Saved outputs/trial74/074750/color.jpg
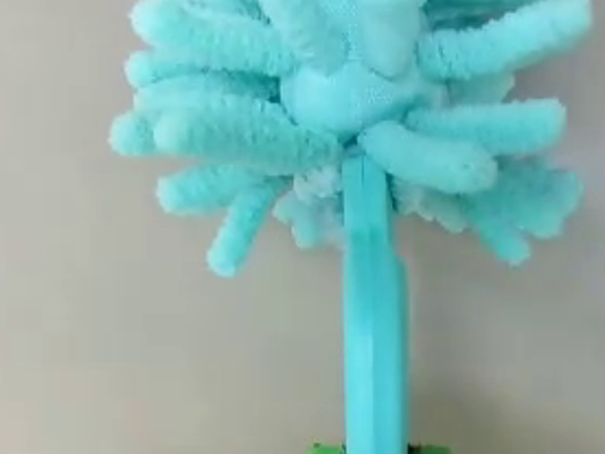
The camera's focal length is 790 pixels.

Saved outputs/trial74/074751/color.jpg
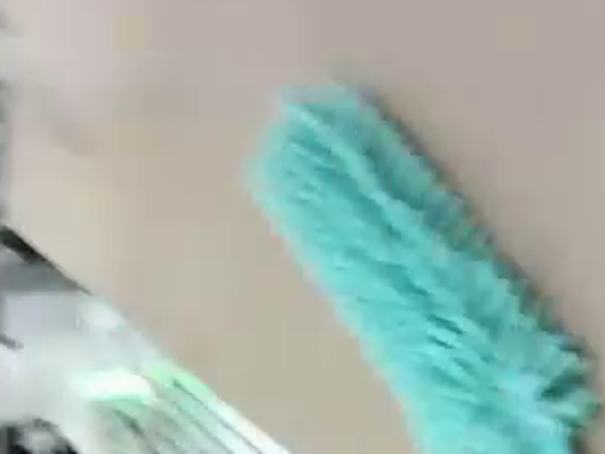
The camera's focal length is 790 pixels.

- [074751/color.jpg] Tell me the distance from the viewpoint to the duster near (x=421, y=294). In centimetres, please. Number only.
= 45.3
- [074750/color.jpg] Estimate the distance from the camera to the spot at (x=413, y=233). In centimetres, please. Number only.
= 21.2
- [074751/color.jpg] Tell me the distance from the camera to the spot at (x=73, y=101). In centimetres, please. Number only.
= 92.2
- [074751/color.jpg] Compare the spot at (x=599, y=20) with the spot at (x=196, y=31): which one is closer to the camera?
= spot at (x=599, y=20)
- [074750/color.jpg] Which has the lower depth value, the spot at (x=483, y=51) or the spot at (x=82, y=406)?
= spot at (x=483, y=51)
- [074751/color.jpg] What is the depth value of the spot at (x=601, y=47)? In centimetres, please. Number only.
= 38.5
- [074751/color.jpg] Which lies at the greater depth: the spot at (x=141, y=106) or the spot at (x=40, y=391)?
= spot at (x=40, y=391)
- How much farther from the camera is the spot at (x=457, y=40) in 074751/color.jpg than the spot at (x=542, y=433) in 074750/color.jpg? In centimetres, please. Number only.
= 26.0
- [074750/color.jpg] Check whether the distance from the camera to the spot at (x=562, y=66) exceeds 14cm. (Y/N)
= Y
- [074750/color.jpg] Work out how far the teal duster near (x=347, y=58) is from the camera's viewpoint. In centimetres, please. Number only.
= 10.6
